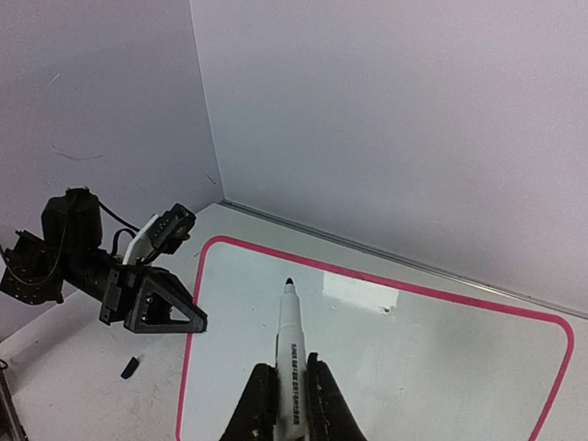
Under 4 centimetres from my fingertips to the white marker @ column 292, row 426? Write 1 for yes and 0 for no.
1
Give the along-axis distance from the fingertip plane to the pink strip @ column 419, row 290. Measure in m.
0.127 metres.
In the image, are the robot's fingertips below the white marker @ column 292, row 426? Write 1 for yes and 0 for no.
0.
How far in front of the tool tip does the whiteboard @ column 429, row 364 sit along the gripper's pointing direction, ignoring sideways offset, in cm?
8.7 centimetres.
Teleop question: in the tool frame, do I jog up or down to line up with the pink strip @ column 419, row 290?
Down.
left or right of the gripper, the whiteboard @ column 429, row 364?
Right.
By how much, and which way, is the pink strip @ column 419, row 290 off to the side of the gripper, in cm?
Right by 10.0 centimetres.
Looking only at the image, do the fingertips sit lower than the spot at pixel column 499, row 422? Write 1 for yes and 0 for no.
0.
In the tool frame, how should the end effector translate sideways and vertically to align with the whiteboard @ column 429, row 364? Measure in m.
Right by 0.108 metres, then down by 0.121 metres.
